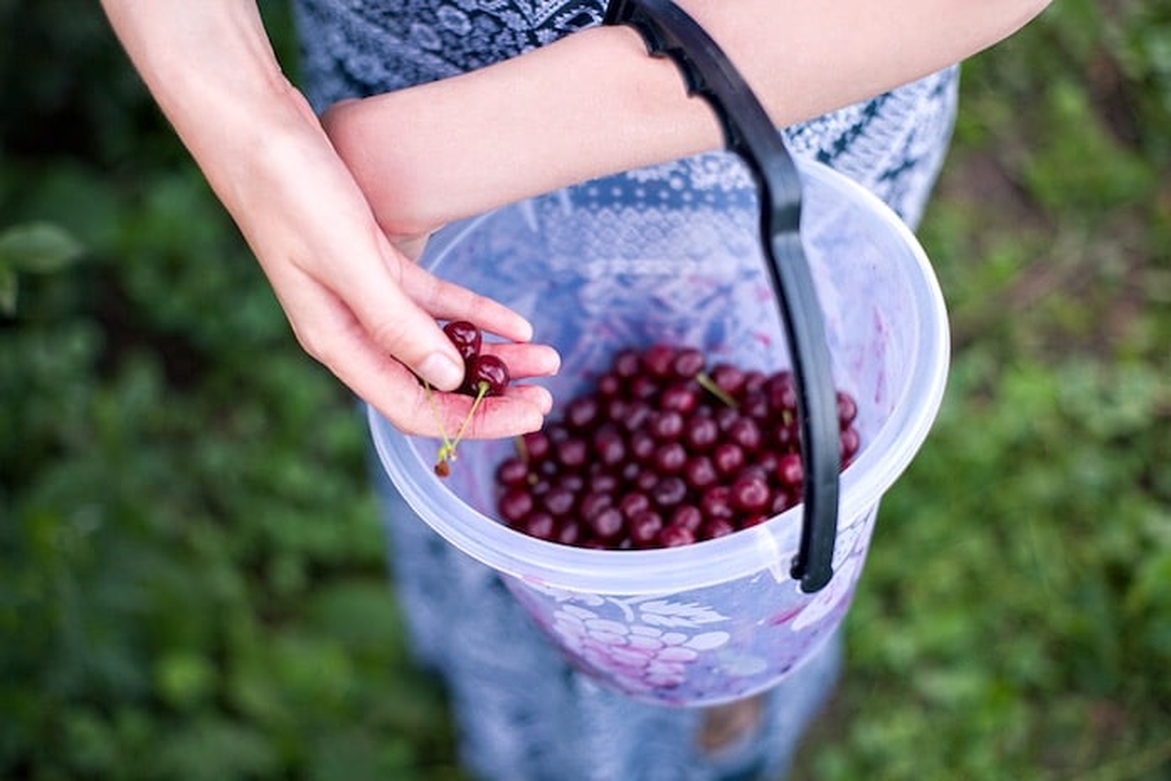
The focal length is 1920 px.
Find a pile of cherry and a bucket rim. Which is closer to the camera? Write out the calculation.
Pile of cherry: at (663, 455), depth ≈ 92.7 cm
Bucket rim: at (700, 554), depth ≈ 80.0 cm
Compare the depths: 80.0 < 92.7
Closer to the camera: bucket rim
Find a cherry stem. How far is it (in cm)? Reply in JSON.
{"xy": [438, 423], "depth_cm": 79.7}
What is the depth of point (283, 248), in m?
0.773
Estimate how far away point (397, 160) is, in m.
0.805
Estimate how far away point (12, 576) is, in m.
1.197
